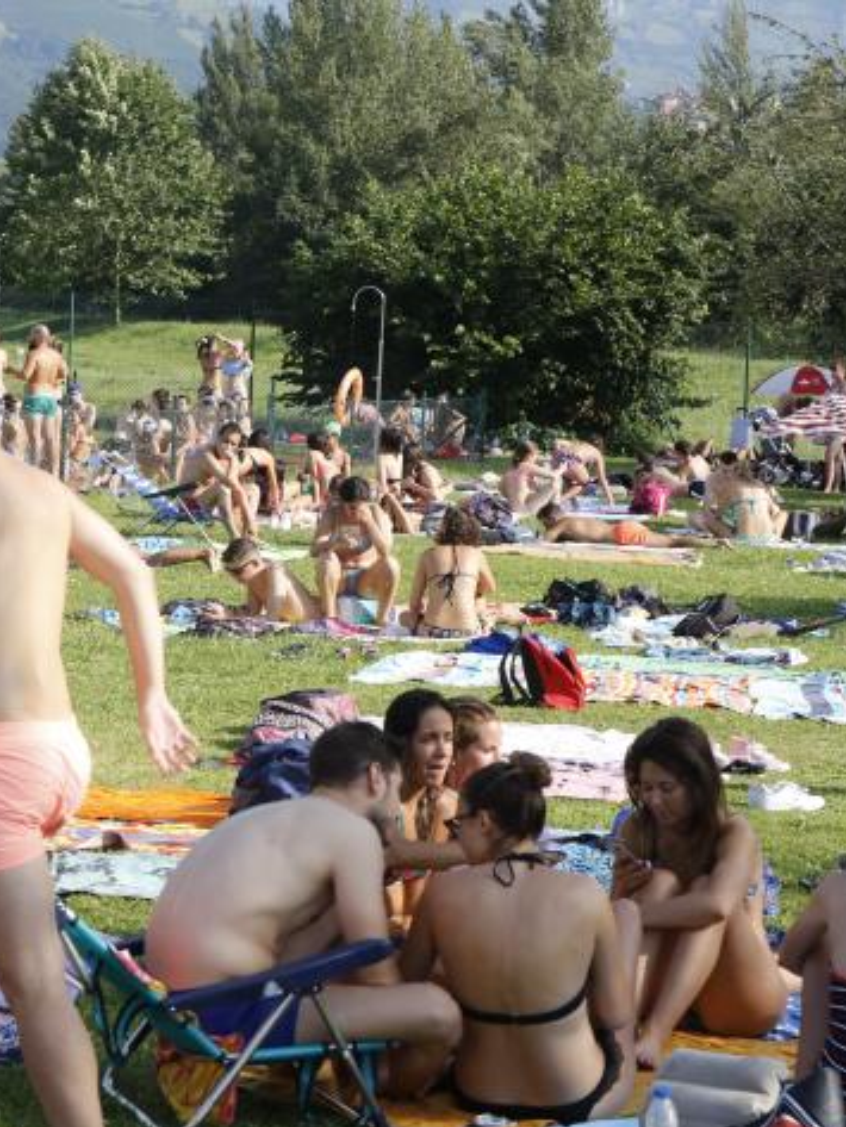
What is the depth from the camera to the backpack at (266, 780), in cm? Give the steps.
Edge pixels: (230, 811), (310, 741)
True size parallel to the image plane ~ 37.1 cm
Apparent size = sqrt((310 - 230)**2 + (811 - 741)**2) = 106 px
Focal length ~ 2390 px
Depth = focal length * true size / apparent size = 2390 * 37.1 / 106 = 836.5 cm
